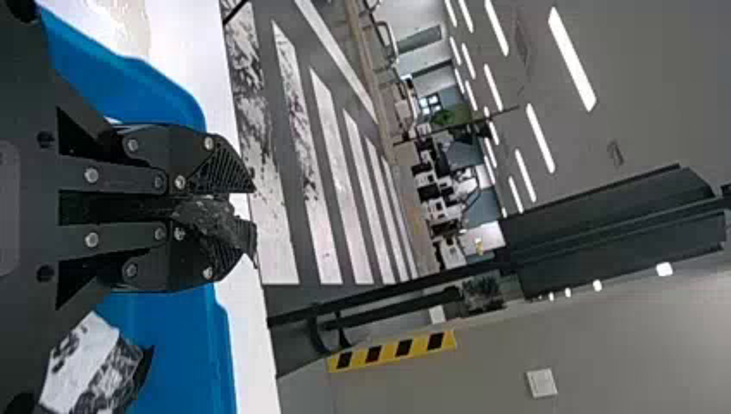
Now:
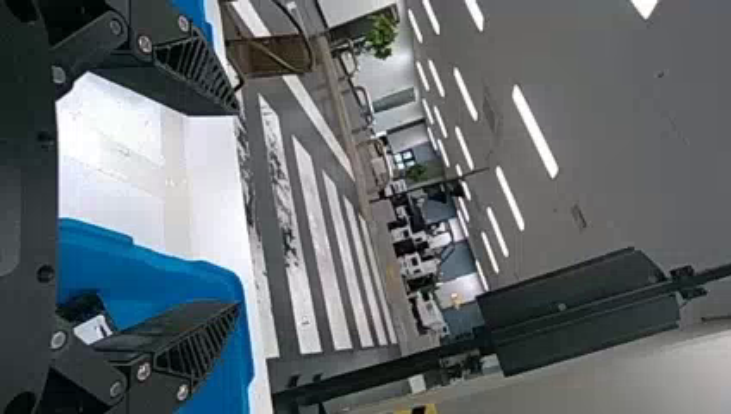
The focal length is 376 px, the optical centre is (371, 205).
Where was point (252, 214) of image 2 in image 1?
[268, 144]
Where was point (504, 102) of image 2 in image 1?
[538, 29]
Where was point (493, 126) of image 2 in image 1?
[526, 59]
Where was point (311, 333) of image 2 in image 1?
[331, 266]
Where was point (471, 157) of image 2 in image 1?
[500, 97]
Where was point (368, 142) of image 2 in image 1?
[391, 82]
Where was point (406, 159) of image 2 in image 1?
[431, 104]
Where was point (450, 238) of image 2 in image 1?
[476, 184]
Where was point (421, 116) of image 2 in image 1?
[448, 57]
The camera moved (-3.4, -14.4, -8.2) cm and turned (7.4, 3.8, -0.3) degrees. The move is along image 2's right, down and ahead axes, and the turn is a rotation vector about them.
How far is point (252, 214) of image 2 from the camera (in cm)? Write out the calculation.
Match in image 1: (268, 144)
Lens distortion: small
Without the rotation = (268, 144) rotated by (-7.4, -3.8, 0.3) degrees = (242, 192)
Shift in y = 192 - 214 = -22 px
Pixels from centre = 192 - 205 = -13 px
Depth = (focal length * move down - pixels from centre * move ahead) / shift = (376 * (-14.4) - (-13) * (-8.2)) / (-22) = (-5414.4 - 106.6) / (-22) = -5521 / (-22) = 251.0 cm
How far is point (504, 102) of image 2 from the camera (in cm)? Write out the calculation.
Match in image 1: (538, 29)
Lens distortion: small
Without the rotation = (538, 29) rotated by (-7.4, -3.8, 0.3) degrees = (502, 90)
Shift in y = 90 - 102 = -12 px
Pixels from centre = 90 - 205 = -115 px
Depth = (focal length * move down - pixels from centre * move ahead) / shift = (376 * (-14.4) - (-115) * (-8.2)) / (-12) = (-5414.4 - 943) / (-12) = -6357.4 / (-12) = 529.8 cm
